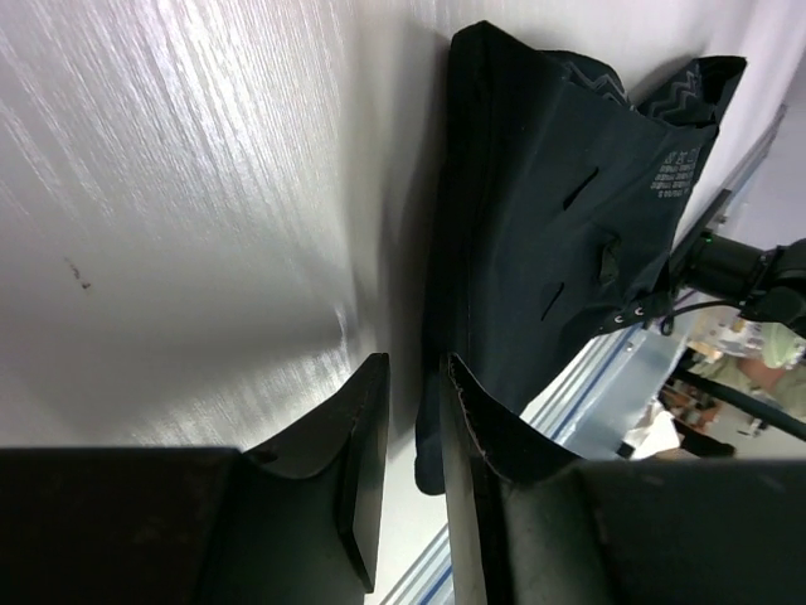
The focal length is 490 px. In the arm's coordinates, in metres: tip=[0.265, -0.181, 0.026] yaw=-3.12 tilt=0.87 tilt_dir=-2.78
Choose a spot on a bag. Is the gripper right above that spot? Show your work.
Bag: at (567, 182)
Where the gripper would land: (372, 341)
Gap right in the picture: about 0.062 m
Gap up in the picture: about 0.043 m
Picture right, in the arm's axes = (cos(yaw), sin(yaw)) = (cos(-3.12), sin(-3.12)) = (-1.000, -0.022)
Picture up, in the arm's axes = (-sin(yaw), cos(yaw)) = (0.022, -1.000)
Move = gap right * picture right + gap up * picture up = 0.062 * (-1.000, -0.022) + 0.043 * (0.022, -1.000) = (-0.061, -0.044) m
Goal = tip + move = (0.265, -0.181) + (-0.061, -0.044) = (0.204, -0.225) m
Length of the move = sqrt((-0.061)^2 + (-0.044)^2) = 0.075 m
Lined up (within 0.02 m)? 0.075 >= 0.02, so no
